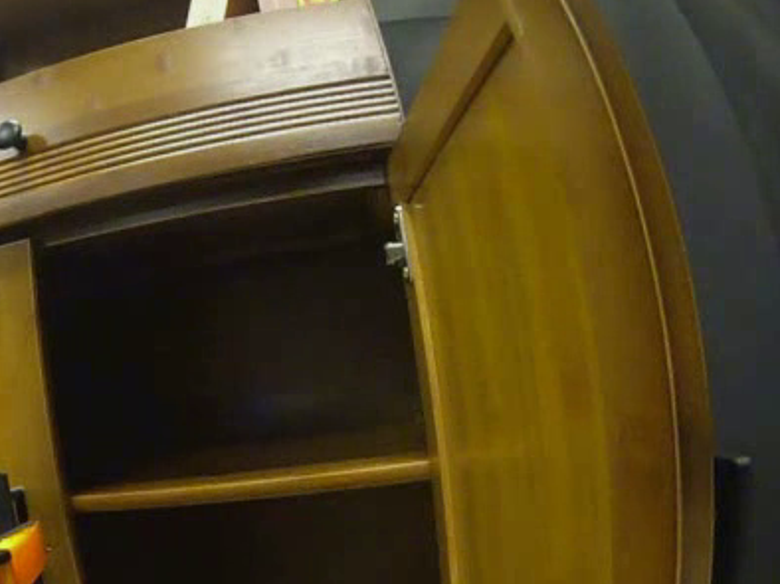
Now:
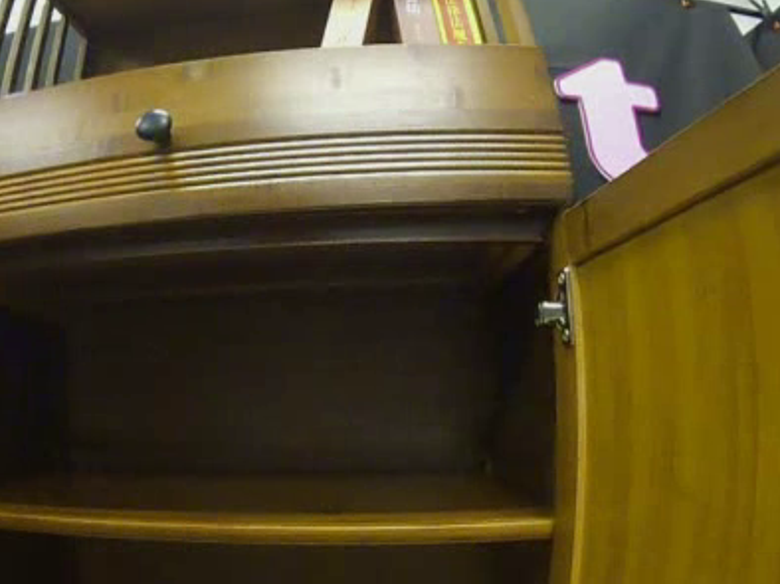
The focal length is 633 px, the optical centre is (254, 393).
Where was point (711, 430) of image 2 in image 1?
[504, 350]
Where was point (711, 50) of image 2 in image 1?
out of view
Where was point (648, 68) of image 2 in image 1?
hidden
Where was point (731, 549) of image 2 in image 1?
[535, 473]
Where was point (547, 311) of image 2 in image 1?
[392, 252]
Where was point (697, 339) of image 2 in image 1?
[482, 258]
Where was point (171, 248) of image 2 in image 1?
[43, 244]
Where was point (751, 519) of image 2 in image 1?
[542, 439]
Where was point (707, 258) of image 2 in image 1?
[473, 173]
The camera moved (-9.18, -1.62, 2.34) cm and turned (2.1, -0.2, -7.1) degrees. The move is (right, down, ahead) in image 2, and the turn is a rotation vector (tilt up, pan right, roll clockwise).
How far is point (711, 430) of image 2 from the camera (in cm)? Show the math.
In image 1: (504, 350)
Lens distortion: too large to triangulate
Depth ≈ 21.9 cm
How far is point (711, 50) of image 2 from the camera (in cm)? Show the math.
In image 1: out of view, so can't triangulate
Depth ≈ 82.7 cm
